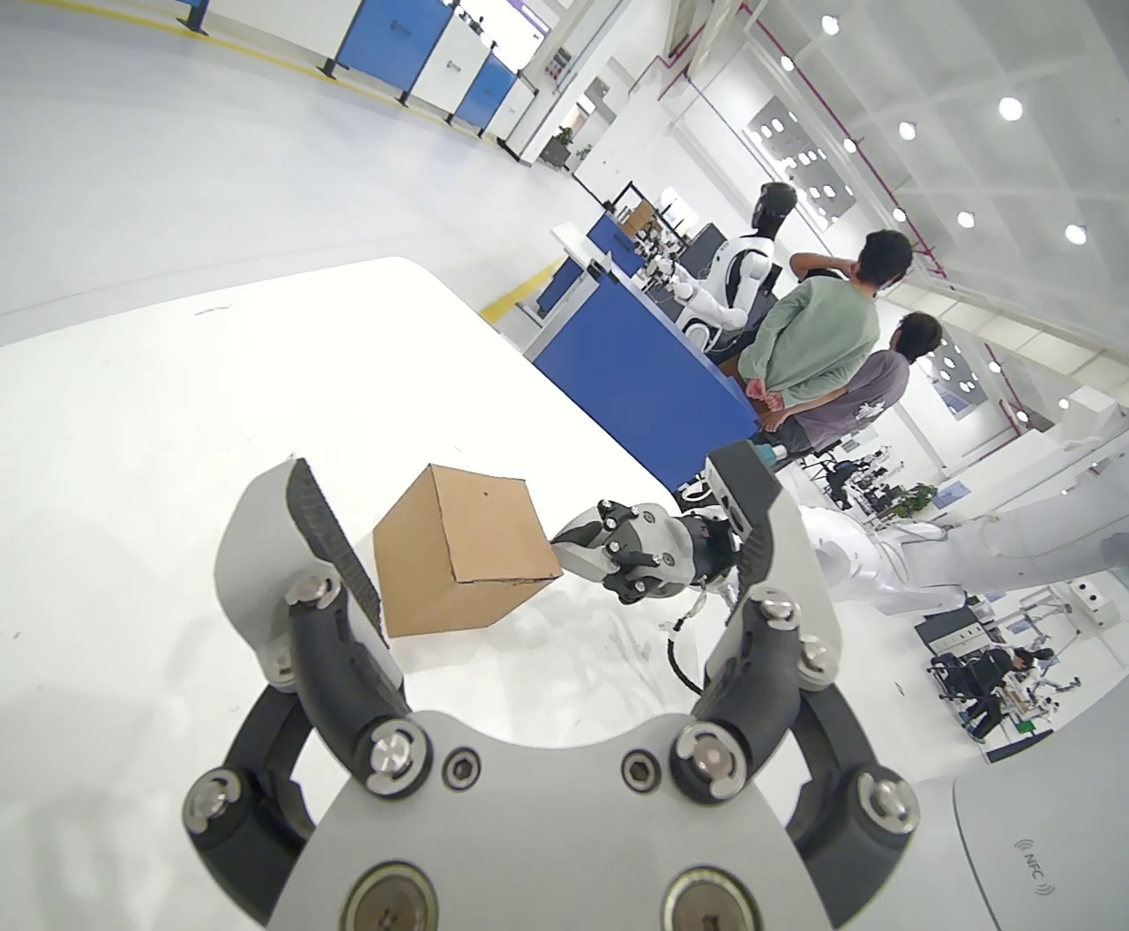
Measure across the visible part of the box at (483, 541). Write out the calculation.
Actual span ≈ 11.5 cm
Opposite edges: (375, 559), (543, 532)
Apparent span = √((543 - 375)² + (559 - 532)²) = 170 px
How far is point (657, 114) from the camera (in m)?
5.796
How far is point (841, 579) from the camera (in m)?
0.383
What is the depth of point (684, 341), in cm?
117.3
